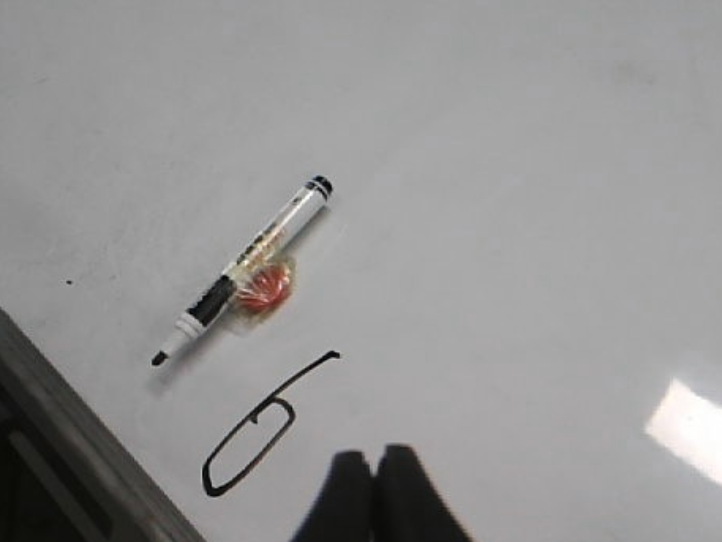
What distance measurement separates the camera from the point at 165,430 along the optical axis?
1.312 ft

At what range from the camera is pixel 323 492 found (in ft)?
0.310

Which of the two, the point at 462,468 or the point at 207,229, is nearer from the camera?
the point at 462,468

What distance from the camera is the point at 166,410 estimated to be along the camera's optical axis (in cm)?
40.7

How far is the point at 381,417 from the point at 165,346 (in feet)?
0.416

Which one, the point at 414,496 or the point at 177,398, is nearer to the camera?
the point at 414,496

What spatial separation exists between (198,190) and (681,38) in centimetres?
30.5

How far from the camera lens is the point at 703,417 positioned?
33.9 cm

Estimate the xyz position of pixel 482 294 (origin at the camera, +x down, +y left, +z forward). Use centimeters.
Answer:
(1.2, -6.3, 40.0)

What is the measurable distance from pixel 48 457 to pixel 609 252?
0.343 meters

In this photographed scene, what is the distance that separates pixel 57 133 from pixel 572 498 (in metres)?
0.423

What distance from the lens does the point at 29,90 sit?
0.587 metres

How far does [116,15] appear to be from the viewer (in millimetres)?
612

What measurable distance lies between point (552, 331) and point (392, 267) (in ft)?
0.310

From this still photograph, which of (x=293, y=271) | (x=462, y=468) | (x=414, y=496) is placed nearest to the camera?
(x=414, y=496)

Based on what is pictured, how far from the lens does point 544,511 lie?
13.15 inches

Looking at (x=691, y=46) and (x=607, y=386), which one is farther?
(x=691, y=46)

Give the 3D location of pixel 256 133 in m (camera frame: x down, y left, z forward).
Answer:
(-0.089, 0.067, 0.506)

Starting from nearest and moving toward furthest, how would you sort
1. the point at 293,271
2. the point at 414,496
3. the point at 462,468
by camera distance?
the point at 414,496 < the point at 462,468 < the point at 293,271

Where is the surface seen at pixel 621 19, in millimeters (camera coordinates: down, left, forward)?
(-154, -160, 478)

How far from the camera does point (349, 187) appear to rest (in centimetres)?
46.3

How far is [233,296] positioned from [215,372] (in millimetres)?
43

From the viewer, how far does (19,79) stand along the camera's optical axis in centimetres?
59.8
